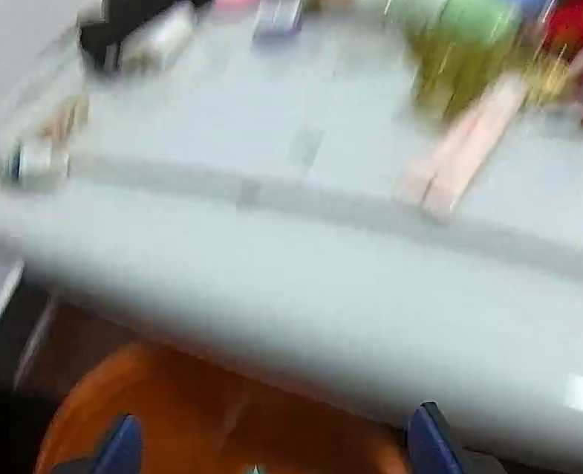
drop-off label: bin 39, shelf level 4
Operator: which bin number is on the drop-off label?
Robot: bin 39
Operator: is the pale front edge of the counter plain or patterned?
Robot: plain, no pattern
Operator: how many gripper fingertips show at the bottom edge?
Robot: Two dark fingertips are visible at the bottom edge.
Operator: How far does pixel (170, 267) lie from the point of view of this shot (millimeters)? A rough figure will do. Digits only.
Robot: 202
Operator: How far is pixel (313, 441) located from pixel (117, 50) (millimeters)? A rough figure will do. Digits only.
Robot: 402
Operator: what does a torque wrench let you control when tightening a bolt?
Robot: the tightening torque
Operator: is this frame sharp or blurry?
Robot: blurry, looks like motion blur
